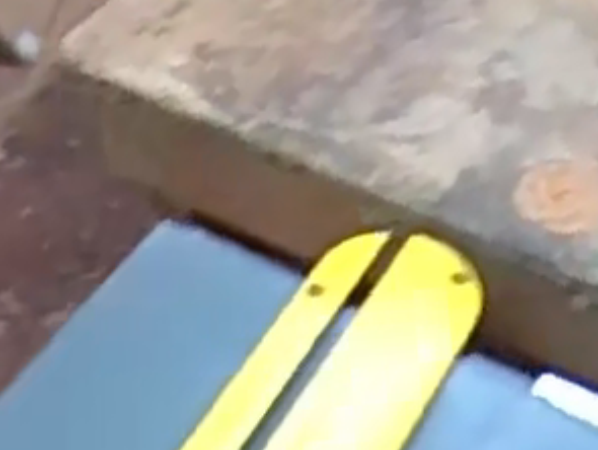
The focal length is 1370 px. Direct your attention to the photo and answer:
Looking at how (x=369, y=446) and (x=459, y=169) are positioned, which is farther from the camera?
(x=459, y=169)

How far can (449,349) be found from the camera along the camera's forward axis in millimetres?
756

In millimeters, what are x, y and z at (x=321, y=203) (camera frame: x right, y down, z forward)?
(15, -14, 897)

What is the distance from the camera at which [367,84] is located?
956 mm

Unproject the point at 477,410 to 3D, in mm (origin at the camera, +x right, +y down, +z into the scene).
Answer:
(97, 101, 742)

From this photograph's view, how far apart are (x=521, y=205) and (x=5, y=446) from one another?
375 mm

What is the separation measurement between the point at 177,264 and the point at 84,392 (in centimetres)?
13.0

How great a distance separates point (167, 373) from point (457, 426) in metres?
0.156

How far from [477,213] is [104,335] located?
259mm

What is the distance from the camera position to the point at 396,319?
0.768 metres

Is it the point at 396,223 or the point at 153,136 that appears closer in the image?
the point at 396,223

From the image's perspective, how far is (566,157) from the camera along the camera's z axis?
91.1cm

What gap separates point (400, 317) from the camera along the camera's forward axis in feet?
2.526

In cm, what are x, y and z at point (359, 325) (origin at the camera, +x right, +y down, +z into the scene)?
(3.4, 5.6, 76.7)

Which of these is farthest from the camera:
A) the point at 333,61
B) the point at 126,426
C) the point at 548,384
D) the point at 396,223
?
the point at 333,61

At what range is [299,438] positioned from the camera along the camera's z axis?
2.297 feet

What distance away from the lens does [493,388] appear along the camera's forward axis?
75.8 cm

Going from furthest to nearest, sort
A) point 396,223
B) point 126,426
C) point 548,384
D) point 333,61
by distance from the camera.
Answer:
1. point 333,61
2. point 396,223
3. point 548,384
4. point 126,426

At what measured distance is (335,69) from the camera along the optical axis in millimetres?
969

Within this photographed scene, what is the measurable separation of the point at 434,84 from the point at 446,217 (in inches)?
5.08

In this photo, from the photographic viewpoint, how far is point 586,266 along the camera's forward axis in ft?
2.778

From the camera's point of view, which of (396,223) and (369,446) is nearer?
(369,446)

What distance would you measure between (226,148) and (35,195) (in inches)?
49.40
